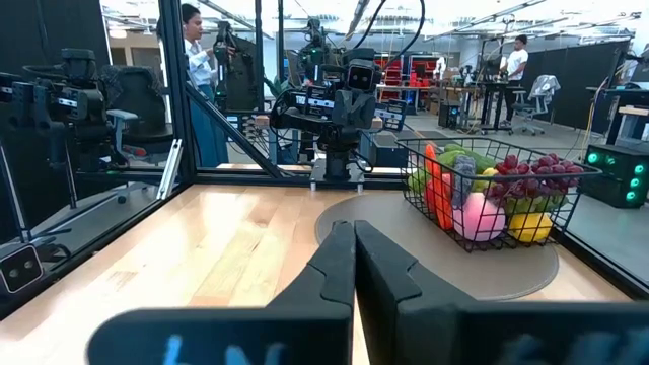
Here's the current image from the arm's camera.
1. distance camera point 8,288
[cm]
From where the picture was taken, point 8,288 is about 36.0cm away.
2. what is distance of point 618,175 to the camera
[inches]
From the viewpoint of this photo, point 618,175 is 118.2in away.
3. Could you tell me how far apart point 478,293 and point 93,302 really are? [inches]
The distance of point 478,293 from point 93,302 is about 18.0in.
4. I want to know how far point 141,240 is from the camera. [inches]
The camera sees point 141,240 at a depth of 20.4in.
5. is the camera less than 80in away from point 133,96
nope
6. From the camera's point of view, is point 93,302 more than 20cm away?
yep
